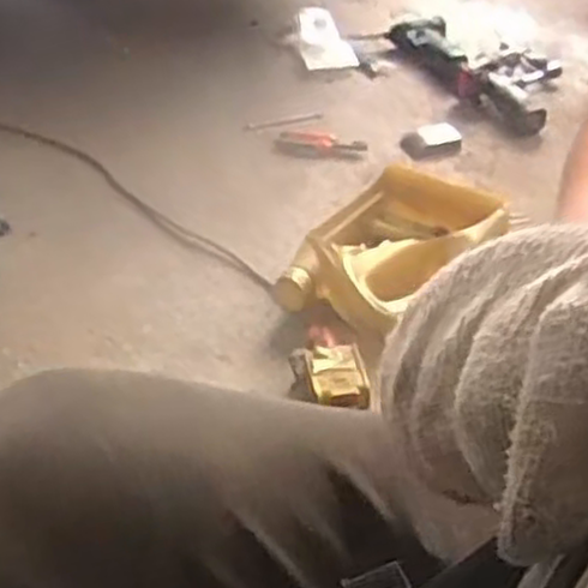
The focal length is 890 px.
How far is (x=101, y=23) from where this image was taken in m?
1.853

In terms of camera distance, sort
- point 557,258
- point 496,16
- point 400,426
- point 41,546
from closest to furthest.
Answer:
point 557,258
point 400,426
point 41,546
point 496,16

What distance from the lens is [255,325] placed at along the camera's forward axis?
3.739 ft

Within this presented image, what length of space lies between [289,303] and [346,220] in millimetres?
182

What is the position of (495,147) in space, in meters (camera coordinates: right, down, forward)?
(0.338, -0.243, 1.510)

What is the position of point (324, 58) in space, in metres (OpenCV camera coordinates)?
(0.061, -0.451, 1.768)

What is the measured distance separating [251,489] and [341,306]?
0.768 meters

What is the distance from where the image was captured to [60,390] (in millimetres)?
358

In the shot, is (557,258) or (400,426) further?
(400,426)

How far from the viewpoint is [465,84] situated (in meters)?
1.627

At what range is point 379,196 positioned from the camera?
1.287 meters

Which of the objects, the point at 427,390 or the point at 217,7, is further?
the point at 217,7

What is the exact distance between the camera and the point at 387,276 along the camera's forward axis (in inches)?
43.24

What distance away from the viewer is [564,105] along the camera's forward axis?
5.267 feet

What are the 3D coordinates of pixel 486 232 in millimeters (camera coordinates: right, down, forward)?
(250, -78, 1154)

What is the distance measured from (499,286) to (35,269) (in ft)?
3.664

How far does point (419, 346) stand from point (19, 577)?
19.2 centimetres

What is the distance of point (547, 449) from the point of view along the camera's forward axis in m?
0.176

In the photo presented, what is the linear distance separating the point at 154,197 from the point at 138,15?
0.608m

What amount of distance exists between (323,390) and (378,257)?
20.6 cm

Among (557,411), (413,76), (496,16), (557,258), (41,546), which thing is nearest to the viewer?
(557,411)

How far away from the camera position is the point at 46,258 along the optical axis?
128.6 cm

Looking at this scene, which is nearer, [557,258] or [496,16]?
[557,258]
